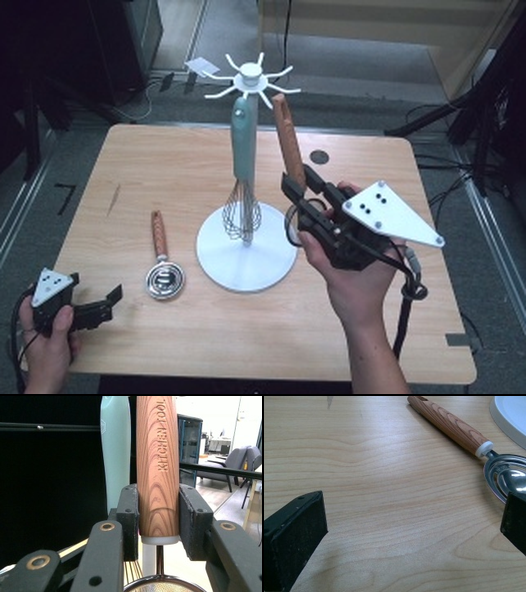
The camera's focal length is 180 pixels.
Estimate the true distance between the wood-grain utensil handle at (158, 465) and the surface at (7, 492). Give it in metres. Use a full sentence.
The distance of the wood-grain utensil handle at (158, 465) from the surface at (7, 492) is about 1.15 metres.
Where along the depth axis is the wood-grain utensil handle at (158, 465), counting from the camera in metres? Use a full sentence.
The z-distance from the camera to the wood-grain utensil handle at (158, 465) is 0.09 metres.
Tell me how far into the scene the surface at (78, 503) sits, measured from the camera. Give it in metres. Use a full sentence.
Seen from the camera, the surface at (78, 503) lies at a depth of 1.34 metres.
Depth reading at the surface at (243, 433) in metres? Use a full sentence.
Relative to the camera, the surface at (243, 433) sits at a depth of 3.99 metres.
